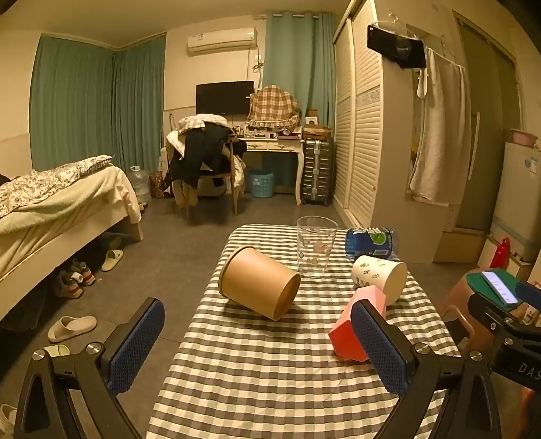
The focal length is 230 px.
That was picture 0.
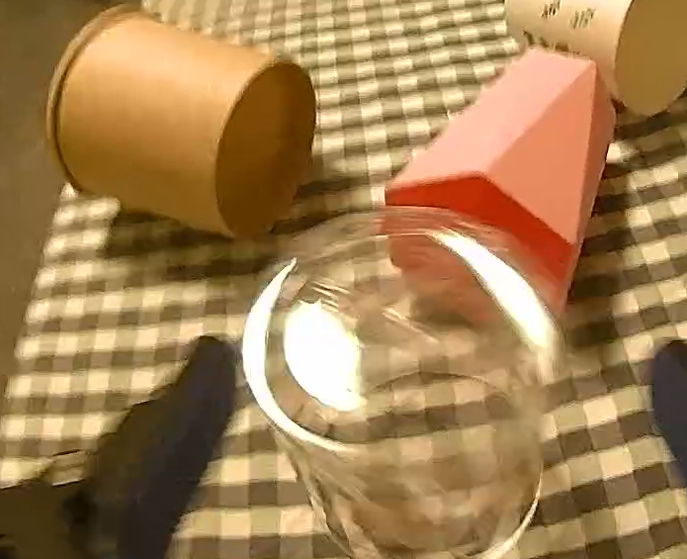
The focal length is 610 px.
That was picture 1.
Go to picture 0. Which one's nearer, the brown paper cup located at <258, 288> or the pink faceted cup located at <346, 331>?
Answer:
pink faceted cup
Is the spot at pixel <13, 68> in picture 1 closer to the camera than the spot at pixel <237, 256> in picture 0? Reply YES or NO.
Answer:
NO
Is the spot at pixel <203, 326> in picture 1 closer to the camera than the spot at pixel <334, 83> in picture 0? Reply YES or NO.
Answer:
YES
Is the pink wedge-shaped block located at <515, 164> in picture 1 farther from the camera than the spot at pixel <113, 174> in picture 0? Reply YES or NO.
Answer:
NO
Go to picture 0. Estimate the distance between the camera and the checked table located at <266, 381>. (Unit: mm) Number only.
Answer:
195
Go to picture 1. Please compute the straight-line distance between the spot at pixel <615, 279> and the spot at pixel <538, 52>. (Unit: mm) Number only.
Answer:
92
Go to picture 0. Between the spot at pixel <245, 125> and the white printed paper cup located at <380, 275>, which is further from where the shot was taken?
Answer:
spot at pixel <245, 125>
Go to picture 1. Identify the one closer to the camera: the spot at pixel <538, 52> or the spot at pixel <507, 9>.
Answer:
spot at pixel <538, 52>
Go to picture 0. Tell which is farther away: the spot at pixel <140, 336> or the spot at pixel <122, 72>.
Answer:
spot at pixel <122, 72>
